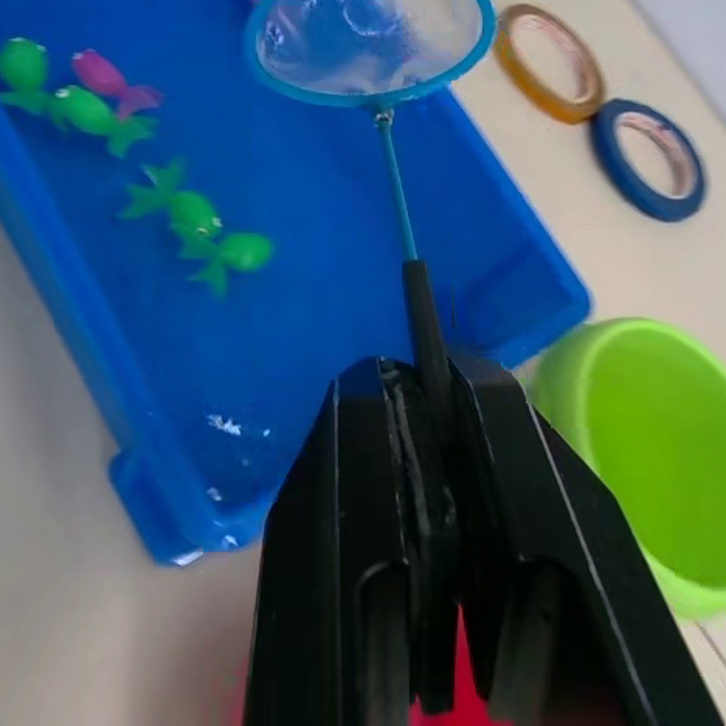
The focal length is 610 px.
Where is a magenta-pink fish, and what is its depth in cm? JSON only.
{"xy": [101, 78], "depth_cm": 24.1}
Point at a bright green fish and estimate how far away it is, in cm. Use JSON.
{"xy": [194, 217], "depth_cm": 23.8}
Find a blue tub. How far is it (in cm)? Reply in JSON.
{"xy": [208, 385], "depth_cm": 22.8}
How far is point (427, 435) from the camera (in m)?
0.073
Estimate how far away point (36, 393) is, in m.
0.206
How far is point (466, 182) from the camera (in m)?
0.275
